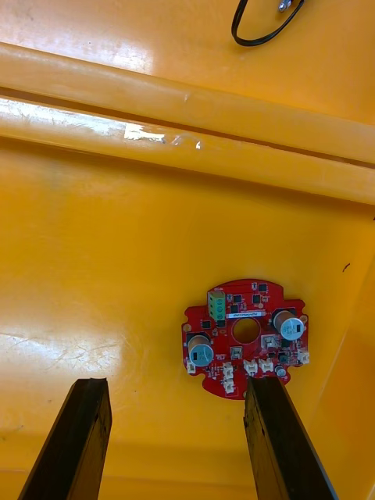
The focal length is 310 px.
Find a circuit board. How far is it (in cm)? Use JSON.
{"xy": [244, 337], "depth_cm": 22.3}
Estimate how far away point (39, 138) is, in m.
0.122
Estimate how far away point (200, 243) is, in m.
0.205
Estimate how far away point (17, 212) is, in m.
0.192
